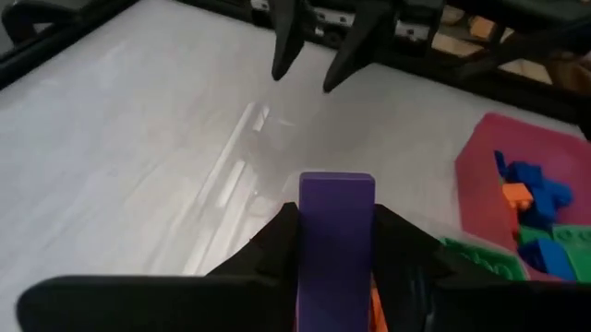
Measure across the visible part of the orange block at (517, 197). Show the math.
Physical span ≈ 2.5 cm
Edges: (517, 183), (517, 207)
Apparent span = 207 − 183 = 24 px
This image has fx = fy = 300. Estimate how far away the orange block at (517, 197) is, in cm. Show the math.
Depth = focal length × physical span ÷ apparent span = 300 × 2.5 ÷ 24 = 31.2 cm
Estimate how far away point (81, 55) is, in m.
0.37
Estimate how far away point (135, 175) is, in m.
0.28
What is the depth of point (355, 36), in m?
0.25
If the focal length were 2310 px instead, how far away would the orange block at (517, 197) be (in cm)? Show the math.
Depth = focal length × physical span ÷ apparent span = 2310 × 2.5 ÷ 24 = 240.6 cm
